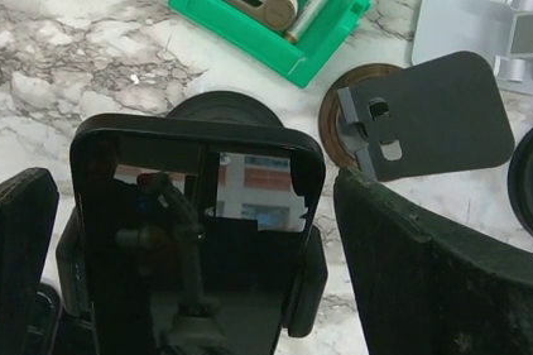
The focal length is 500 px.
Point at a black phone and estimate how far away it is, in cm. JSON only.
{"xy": [191, 221], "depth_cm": 14.6}
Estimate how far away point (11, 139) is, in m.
0.400
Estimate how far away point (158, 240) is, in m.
0.152
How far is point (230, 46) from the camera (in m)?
0.397
